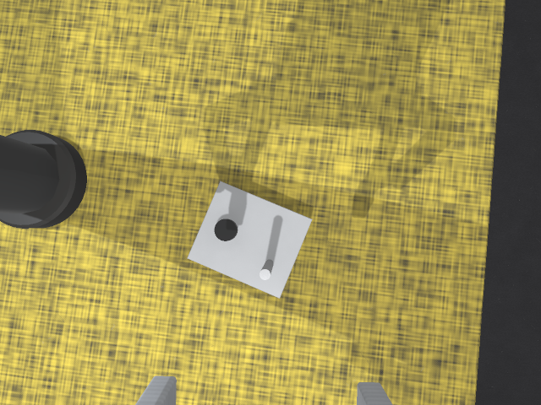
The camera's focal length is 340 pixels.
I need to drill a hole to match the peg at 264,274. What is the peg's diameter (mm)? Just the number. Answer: 7
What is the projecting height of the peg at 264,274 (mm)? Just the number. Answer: 65
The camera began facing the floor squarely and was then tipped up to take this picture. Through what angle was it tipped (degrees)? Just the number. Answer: 5
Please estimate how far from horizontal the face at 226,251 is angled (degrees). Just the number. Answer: 0
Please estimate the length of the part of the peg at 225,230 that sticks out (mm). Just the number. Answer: 8
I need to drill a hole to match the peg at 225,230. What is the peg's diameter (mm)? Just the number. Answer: 19
